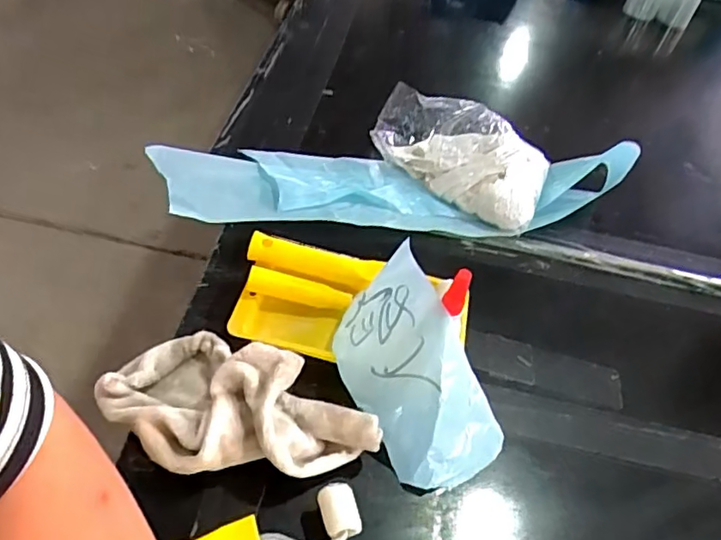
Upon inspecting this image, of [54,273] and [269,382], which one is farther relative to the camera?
[54,273]

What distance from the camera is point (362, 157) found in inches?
27.37

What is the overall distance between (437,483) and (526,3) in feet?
3.313

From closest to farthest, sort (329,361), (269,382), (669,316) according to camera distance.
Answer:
(269,382) → (329,361) → (669,316)

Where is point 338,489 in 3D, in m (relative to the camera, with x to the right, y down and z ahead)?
(-0.015, 0.154, 0.410)

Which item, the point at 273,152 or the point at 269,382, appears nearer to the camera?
the point at 269,382

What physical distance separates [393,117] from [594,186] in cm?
26.5

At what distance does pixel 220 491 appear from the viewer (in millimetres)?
430

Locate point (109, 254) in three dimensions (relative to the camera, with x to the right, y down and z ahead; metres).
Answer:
(-0.718, -0.045, 1.681)

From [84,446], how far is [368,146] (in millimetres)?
490

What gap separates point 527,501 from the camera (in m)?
0.458

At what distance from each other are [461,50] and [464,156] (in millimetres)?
462

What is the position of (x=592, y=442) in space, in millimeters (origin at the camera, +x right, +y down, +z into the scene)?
(198, 147, 500)

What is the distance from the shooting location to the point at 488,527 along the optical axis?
1.444 feet

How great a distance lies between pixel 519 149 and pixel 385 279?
0.945ft

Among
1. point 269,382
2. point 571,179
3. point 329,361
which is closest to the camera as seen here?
point 269,382

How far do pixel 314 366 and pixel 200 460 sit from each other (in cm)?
12.2

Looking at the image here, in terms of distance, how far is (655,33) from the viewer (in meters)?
1.203

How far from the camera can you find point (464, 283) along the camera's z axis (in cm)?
43.1

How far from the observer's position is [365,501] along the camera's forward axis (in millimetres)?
439

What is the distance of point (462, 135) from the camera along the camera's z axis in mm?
681

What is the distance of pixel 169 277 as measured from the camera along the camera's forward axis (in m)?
1.668

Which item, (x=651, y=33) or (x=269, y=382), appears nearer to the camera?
(x=269, y=382)
